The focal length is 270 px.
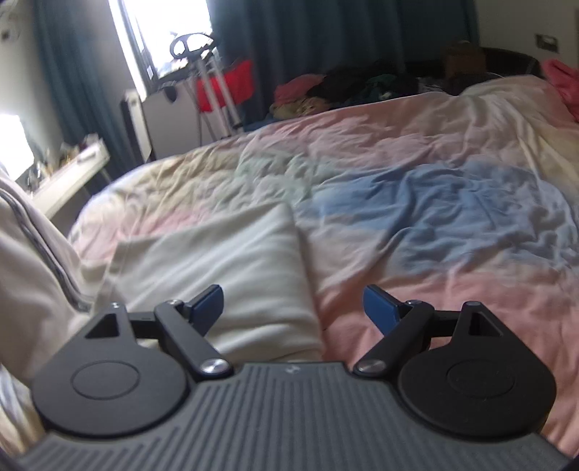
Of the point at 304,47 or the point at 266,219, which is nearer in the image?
the point at 266,219

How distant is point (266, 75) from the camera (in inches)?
56.43

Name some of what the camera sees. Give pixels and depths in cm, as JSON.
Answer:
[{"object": "bed", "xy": [417, 203], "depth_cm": 35.3}, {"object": "garment", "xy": [224, 275], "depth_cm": 26.3}]

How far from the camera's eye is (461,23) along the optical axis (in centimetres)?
118.3

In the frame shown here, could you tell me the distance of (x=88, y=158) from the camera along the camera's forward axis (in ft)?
4.37

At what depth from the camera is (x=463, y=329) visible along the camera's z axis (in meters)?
0.07

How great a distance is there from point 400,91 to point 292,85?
588mm

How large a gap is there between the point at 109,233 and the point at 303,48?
1.47 metres

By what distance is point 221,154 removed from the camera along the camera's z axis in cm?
62.8

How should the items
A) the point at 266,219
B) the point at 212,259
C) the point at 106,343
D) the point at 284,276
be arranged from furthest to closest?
1. the point at 266,219
2. the point at 212,259
3. the point at 284,276
4. the point at 106,343

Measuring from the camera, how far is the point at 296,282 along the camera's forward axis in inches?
9.70

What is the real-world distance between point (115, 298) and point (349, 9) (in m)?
1.75

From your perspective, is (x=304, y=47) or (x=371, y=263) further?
(x=304, y=47)

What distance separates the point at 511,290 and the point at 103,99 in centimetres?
219.1

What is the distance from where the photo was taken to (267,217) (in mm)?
345

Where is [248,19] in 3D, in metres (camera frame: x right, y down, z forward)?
(-0.268, -1.200, 1.214)

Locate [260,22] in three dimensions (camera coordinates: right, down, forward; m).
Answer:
(-0.196, -1.188, 1.245)

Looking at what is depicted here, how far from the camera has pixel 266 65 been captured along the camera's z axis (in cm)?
140.4
